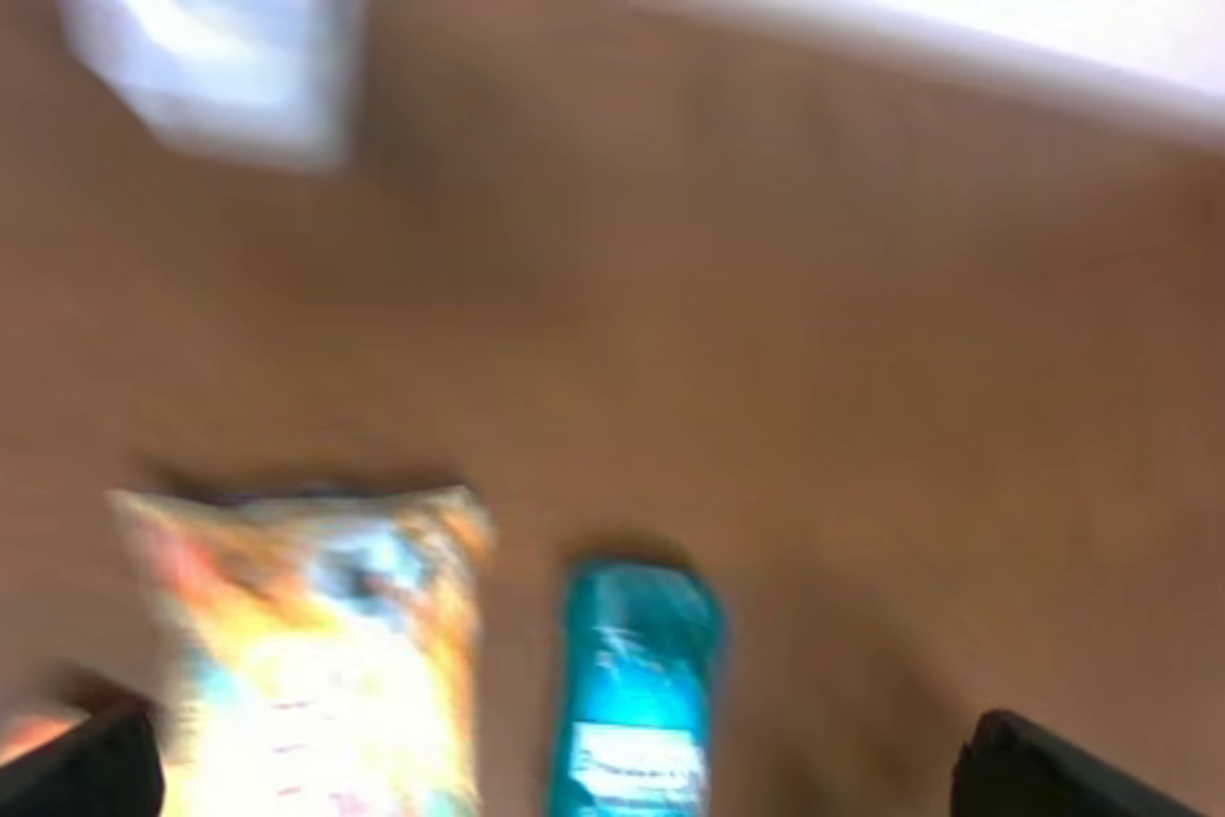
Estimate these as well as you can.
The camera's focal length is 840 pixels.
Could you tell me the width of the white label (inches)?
1.2
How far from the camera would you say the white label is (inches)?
14.5
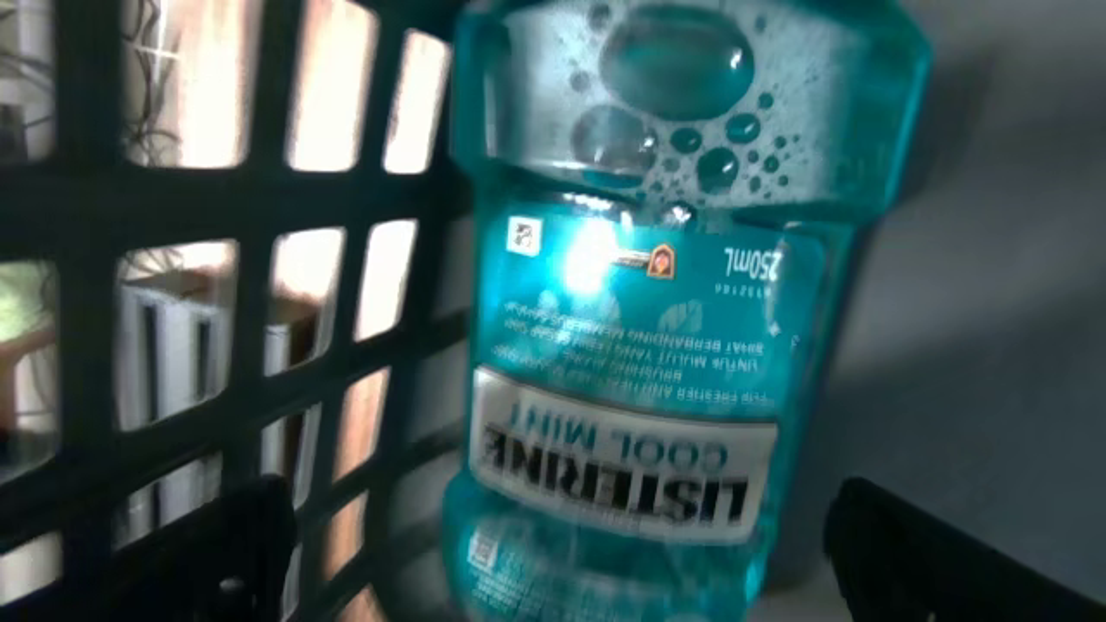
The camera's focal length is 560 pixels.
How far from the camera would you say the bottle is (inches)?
3.3
